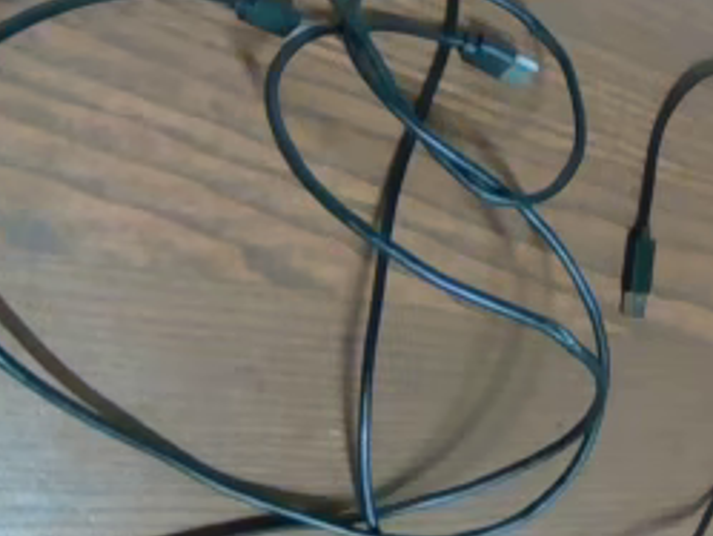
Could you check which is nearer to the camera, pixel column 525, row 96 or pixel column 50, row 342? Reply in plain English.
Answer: Of pixel column 525, row 96 and pixel column 50, row 342, nearest the camera position is pixel column 50, row 342.
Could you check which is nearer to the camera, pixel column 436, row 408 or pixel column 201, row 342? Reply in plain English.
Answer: Of pixel column 436, row 408 and pixel column 201, row 342, nearest the camera position is pixel column 201, row 342.
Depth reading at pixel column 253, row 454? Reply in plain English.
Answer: Looking through the camera, pixel column 253, row 454 is about 34.3 cm away.
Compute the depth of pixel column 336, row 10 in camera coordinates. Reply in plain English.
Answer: The range from the camera to pixel column 336, row 10 is 34.3 cm.
